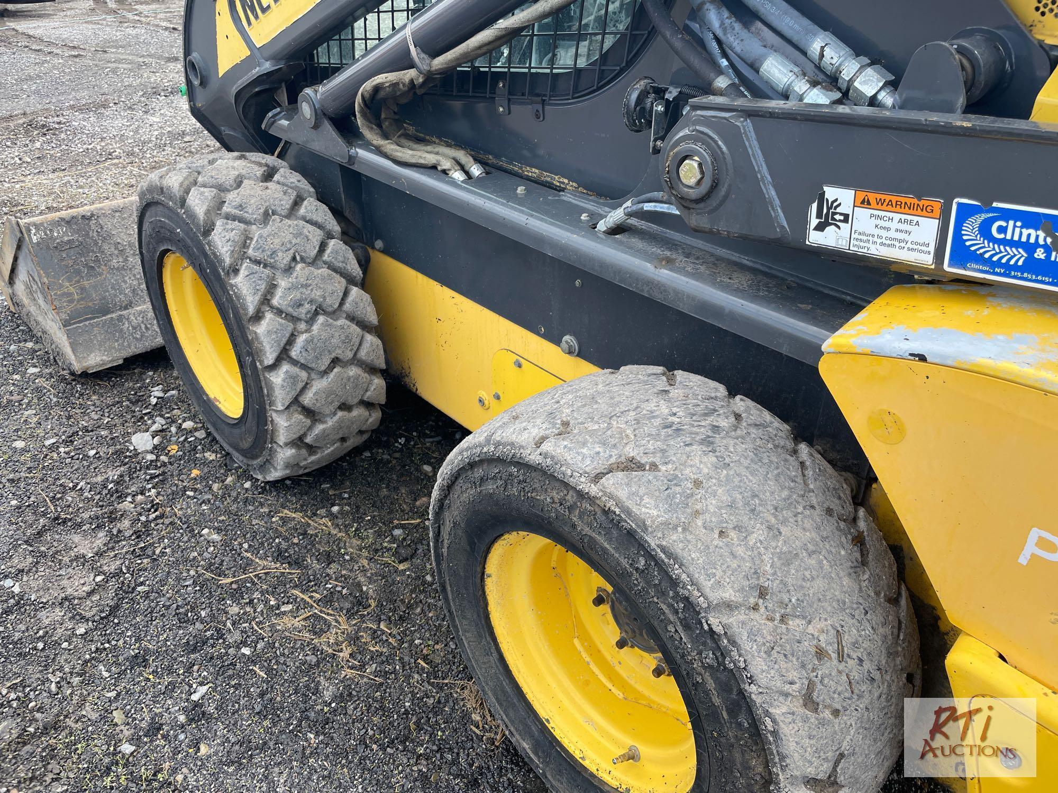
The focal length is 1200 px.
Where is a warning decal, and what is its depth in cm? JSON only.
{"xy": [876, 224], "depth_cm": 144.7}
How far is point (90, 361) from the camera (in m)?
2.892
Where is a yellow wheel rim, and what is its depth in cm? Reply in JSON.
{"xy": [202, 335], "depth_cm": 267.1}
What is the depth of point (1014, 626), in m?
1.382
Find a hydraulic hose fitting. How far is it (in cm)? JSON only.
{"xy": [853, 72], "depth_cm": 153.2}
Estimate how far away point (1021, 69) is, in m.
1.457
